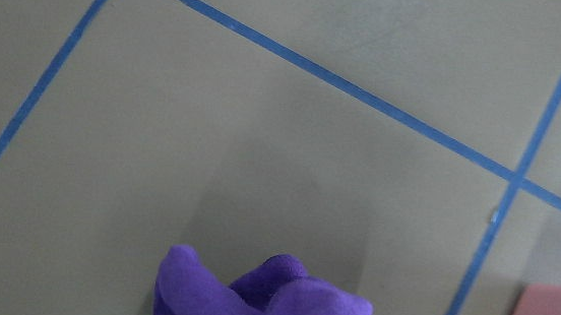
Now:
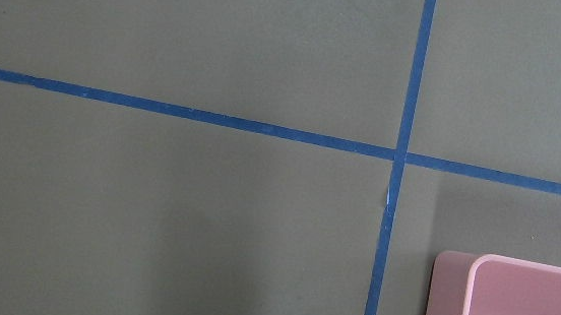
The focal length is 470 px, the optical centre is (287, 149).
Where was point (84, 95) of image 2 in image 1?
[232, 27]
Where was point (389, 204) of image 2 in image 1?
[494, 222]
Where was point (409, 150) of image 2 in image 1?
[526, 177]
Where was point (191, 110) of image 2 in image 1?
[330, 73]
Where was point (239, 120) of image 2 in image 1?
[373, 97]
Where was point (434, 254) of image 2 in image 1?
[523, 284]
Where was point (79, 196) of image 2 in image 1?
[198, 122]
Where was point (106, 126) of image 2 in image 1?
[244, 63]
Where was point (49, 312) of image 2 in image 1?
[135, 225]
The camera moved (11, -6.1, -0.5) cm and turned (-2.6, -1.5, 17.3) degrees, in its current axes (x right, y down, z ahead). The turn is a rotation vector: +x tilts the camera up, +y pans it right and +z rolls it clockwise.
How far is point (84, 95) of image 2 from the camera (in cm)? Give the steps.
In image 1: (232, 27)
Lens distortion: small
With the camera's turn undone = (232, 27) rotated by (2.6, 1.5, -17.3) degrees = (206, 25)
Parallax in x = 206 - 84 = 122 px
Pixels from centre = 206 - 287 = -81 px
Depth = (focal length * move right - pixels from centre * move ahead) / parallax = (470 * 11 - (-81) * (-0.5)) / 122 = (5170 - 40.5) / 122 = 5129.5 / 122 = 42.0 cm
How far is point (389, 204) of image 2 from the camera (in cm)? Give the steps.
In image 1: (494, 222)
Lens distortion: small
With the camera's turn undone = (494, 222) rotated by (2.6, 1.5, -17.3) degrees = (517, 134)
Parallax in x = 517 - 389 = 128 px
Pixels from centre = 517 - 287 = 230 px
Depth = (focal length * move right - pixels from centre * move ahead) / parallax = (470 * 11 - 230 * (-0.5)) / 128 = (5170 - (-115)) / 128 = 5285 / 128 = 41.3 cm
